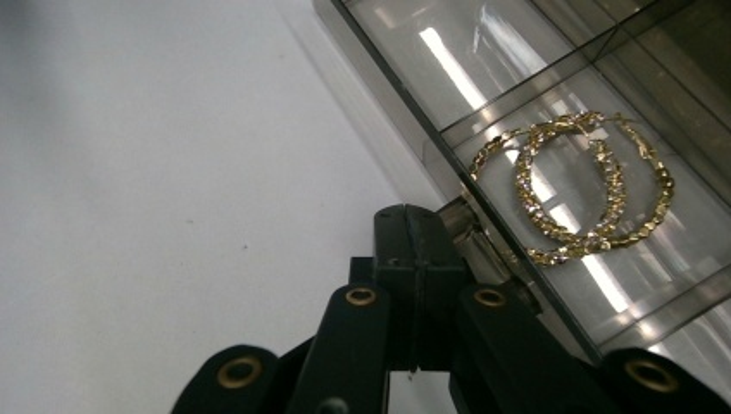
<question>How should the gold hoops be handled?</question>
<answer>Gently, by the rim, without bending them</answer>
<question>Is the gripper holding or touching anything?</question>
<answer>Its closed fingertips seem to be at the metallic handle or knob on the side of the clear container.</answer>
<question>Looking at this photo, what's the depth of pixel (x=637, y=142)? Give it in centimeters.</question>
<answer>11.7</answer>
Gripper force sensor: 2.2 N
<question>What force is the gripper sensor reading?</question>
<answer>2.2 N</answer>
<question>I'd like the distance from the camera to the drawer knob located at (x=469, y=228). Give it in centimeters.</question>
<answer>9.5</answer>
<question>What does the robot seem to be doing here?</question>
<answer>Opening or closing a clear drawer</answer>
